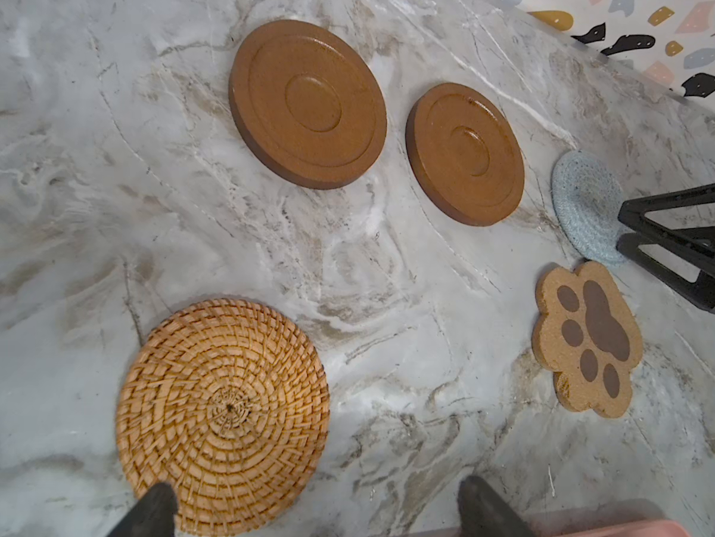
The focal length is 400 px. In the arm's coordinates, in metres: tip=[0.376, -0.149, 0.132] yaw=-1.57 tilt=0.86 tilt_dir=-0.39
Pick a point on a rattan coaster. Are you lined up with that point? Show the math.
Rattan coaster: at (224, 398)
Where the gripper would land if it went straight down: (219, 453)
Error right in the image ≈ 0.001 m
Error up in the image ≈ 0.024 m
Image right, in the arm's axes = (cos(yaw), sin(yaw)) = (cos(-1.57), sin(-1.57)) = (0.001, -1.000)
Image up, in the arm's axes = (-sin(yaw), cos(yaw)) = (1.000, 0.001)
Move = error right × image right + error up × image up = 0.001 × (0.001, -1.000) + 0.024 × (1.000, 0.001) = (0.024, -0.001) m
Goal = tip + move = (0.376, -0.149) + (0.024, -0.001) = (0.400, -0.150) m
Distance to move = √(0.024² + (-0.001)²) = 0.024 m
Lined up (within 0.02 m)? 0.024 ≥ 0.02, so no
